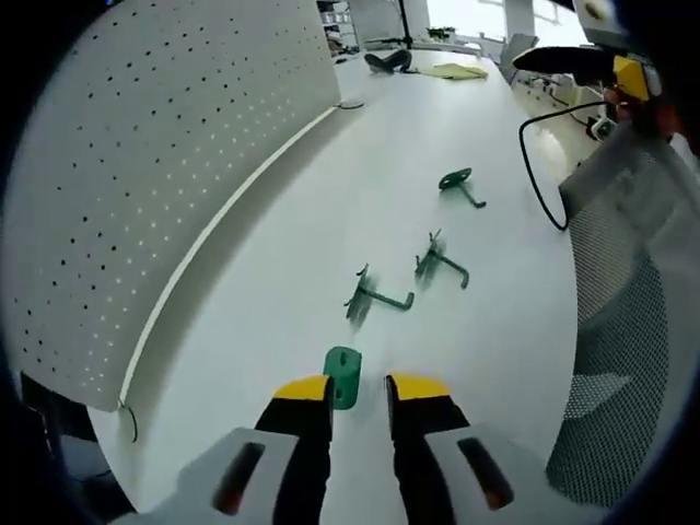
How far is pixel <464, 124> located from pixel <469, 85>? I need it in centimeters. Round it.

34 cm.

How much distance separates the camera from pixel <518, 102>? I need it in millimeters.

371 mm.

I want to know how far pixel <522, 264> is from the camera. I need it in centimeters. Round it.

17 cm.

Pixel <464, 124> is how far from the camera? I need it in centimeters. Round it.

31 cm.

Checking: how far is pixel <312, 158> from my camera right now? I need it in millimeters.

309 mm.

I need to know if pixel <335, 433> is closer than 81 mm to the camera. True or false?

False.

